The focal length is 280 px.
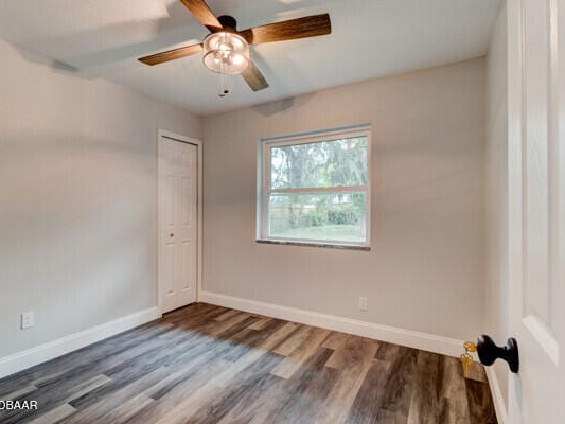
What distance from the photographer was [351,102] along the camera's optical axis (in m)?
2.84

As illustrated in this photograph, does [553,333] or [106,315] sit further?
[106,315]

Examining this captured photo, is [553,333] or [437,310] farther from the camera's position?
[437,310]

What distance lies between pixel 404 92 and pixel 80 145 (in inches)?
119

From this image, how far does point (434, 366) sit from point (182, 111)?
3.74m

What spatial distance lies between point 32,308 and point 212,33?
2.52 metres

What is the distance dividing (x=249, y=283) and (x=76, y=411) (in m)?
1.98

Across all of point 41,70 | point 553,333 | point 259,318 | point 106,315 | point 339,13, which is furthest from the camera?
point 259,318

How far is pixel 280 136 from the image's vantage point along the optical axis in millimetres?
3261

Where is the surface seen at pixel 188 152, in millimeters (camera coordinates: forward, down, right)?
(3595, -786, -1244)

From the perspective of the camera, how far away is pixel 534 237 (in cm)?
57

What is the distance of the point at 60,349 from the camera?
2.32 m

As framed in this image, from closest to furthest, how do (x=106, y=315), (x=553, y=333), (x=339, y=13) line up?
(x=553, y=333) → (x=339, y=13) → (x=106, y=315)

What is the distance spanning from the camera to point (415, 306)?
257cm

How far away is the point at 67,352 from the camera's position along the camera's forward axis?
2.35 metres

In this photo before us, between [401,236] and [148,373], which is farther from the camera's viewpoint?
[401,236]

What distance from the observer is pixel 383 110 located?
2.71 metres

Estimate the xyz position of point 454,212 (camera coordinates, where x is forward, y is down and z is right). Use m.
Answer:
(2.42, 0.00, 1.45)

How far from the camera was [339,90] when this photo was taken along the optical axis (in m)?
2.90

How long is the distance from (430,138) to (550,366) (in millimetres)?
2392

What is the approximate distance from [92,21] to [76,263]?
1.97 meters

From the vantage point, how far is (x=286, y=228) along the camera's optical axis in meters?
3.36

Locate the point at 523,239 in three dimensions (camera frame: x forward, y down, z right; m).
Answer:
(0.66, 0.06, 0.55)
